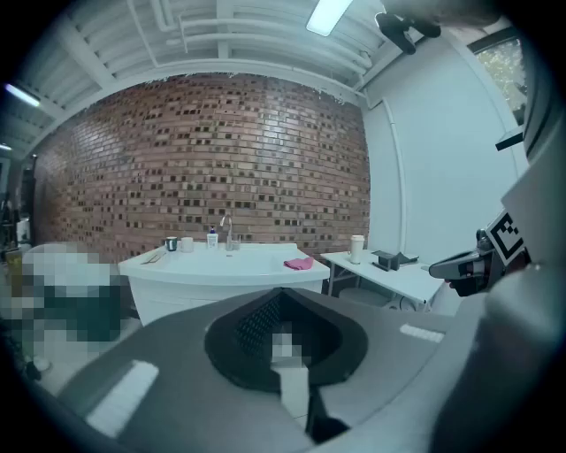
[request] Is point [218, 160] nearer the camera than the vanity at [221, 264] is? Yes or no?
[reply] No.
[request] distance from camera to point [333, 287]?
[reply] That's 1120 millimetres.
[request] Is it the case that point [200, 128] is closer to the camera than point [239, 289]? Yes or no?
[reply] No.
